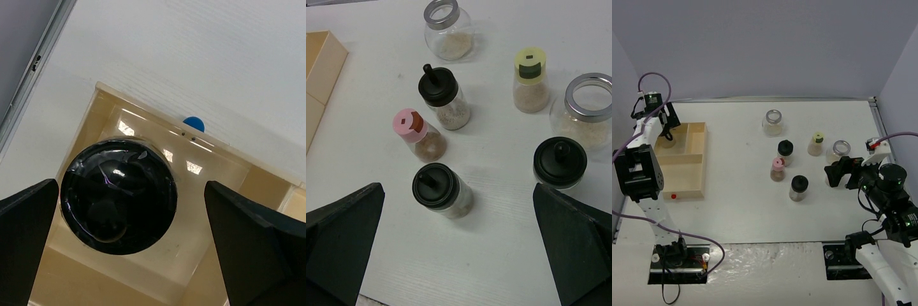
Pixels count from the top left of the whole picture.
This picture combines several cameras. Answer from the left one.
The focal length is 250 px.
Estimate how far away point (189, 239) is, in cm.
24.4
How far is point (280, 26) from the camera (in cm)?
22.7
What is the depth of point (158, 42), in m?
0.231
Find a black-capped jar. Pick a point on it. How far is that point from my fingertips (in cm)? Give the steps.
Where the fingertips would meet: pixel (130, 185), depth ≈ 14.9 cm
Black-capped jar: pixel (119, 195), depth ≈ 11.5 cm
Forward = object depth - fingertip depth = 11.5 - 14.9 = -3.4 cm
Right of the fingertips ≈ -0.4 cm
Down from the fingertips ≈ 0.1 cm
Distance = √(forward² + right² + down²) = √((-3.4)² + (-0.4)² + 0.1²) = 3.4 cm
